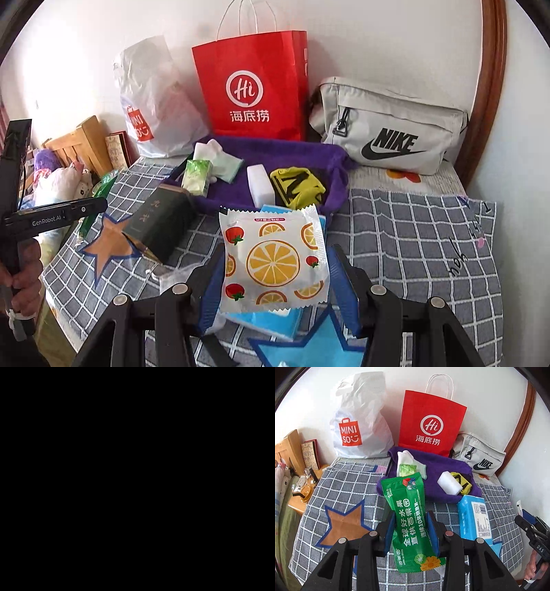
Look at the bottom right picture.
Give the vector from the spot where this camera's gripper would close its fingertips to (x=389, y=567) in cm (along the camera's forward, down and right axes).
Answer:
(5.3, 14.6, -4.7)

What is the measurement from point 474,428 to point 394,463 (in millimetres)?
469

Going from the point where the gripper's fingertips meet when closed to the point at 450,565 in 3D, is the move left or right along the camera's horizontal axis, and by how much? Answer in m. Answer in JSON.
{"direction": "right", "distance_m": 0.024}

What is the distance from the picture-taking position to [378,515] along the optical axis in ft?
0.85

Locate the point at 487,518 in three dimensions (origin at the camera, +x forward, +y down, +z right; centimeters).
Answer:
(24.5, 9.4, 23.1)

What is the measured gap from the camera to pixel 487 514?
0.25 metres

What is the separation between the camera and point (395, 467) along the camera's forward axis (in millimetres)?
370

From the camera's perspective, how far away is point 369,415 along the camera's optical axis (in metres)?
0.24

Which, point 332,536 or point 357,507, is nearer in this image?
point 332,536

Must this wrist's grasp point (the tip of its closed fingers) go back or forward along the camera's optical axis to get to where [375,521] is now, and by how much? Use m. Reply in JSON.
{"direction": "forward", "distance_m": 0.117}

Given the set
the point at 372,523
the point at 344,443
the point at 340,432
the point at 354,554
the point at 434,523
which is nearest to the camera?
the point at 354,554

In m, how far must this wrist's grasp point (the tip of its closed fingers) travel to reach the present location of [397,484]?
0.04

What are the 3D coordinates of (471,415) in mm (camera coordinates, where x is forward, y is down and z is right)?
(376, -362, 307)

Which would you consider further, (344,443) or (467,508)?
(344,443)

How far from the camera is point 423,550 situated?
0.10 m

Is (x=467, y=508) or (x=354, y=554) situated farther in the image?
(x=467, y=508)

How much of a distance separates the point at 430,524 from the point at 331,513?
0.904 feet

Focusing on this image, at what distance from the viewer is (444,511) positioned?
0.994 feet

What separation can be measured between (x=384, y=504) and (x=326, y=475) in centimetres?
25.2

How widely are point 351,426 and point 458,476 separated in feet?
1.39

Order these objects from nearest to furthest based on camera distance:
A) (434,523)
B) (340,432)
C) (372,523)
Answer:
(434,523) → (372,523) → (340,432)

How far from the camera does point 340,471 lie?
31.6 centimetres

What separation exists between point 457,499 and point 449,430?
0.26m

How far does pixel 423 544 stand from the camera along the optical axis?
99mm

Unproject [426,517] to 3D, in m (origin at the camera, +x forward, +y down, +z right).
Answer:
(0.116, 0.035, 0.017)

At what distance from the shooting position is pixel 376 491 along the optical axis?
298 millimetres

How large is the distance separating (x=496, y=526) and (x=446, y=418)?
44.4 centimetres
